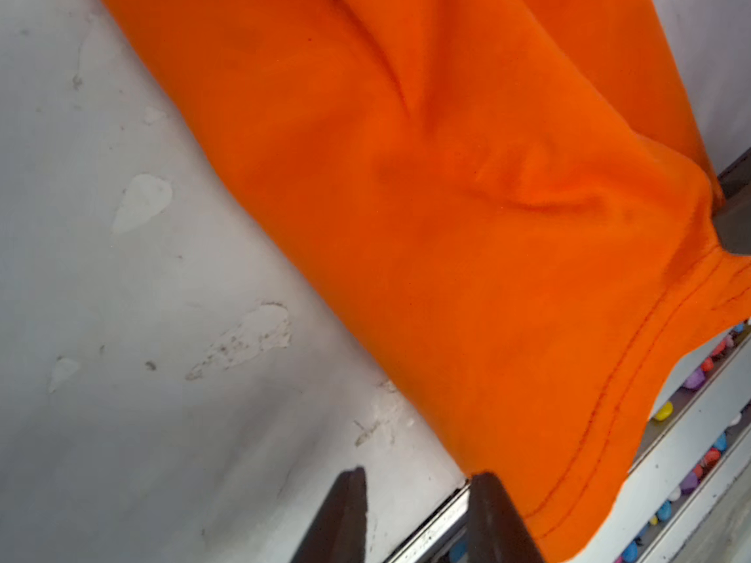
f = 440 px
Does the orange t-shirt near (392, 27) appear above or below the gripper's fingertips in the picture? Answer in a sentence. The orange t-shirt near (392, 27) appears above the gripper's fingertips in the picture.
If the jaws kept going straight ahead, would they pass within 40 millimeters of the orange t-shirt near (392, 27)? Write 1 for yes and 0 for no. 0
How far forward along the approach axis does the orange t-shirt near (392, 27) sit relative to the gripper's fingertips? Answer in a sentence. Looking down the gripper's axis, the fingertips are behind the orange t-shirt near (392, 27) by 72 millimeters.
